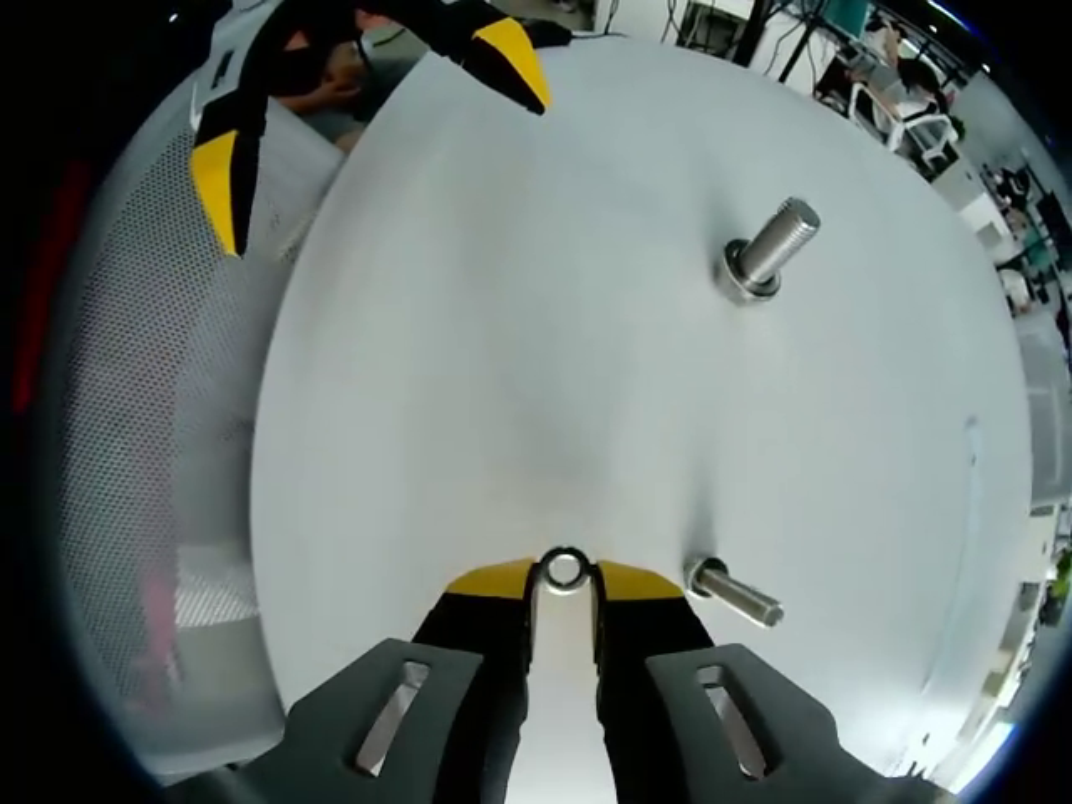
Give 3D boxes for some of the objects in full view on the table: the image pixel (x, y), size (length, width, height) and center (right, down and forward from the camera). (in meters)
silver metal bolt: [704, 577]; [0.017, 0.013, 0.061]; [0.071, 0.071, 0.106] m
silver metal bolt: [747, 272]; [0.033, 0.029, 0.066]; [0.104, -0.066, 0.131] m

